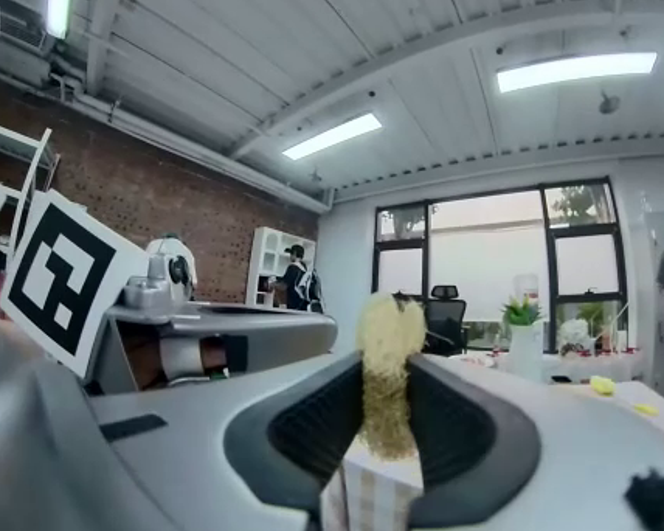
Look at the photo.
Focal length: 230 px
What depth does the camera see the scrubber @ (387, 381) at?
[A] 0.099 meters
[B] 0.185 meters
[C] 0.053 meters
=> A
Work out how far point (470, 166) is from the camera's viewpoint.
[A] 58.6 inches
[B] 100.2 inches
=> B
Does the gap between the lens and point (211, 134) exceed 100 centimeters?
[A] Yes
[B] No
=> A
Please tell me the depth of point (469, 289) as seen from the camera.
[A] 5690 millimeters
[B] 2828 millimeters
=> B
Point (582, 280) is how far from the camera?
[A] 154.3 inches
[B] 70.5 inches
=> B
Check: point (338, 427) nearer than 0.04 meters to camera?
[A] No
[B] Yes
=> A
